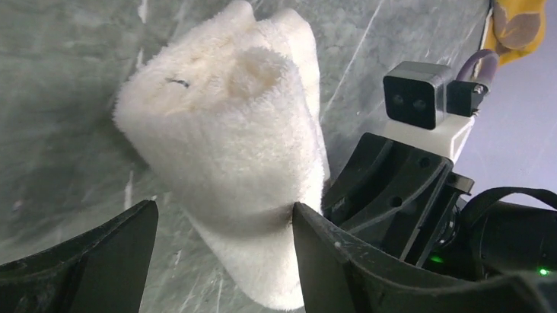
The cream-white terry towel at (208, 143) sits 4.8 cm from the gripper's fingertips.
